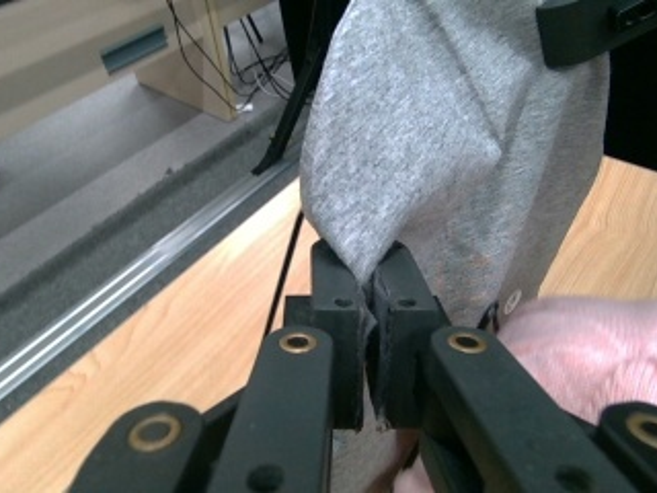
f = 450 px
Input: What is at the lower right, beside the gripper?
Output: It is a soft pink item that looks like ribbed cloth.
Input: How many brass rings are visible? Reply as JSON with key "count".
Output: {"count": 4}
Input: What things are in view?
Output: Grey fabric, pink cloth, black gripper, wooden table, cables, drawer unit
Input: Need the camera-distance difference: pixel (11,302) minus the pink cloth at (602,356).
Output: 0.970 m.
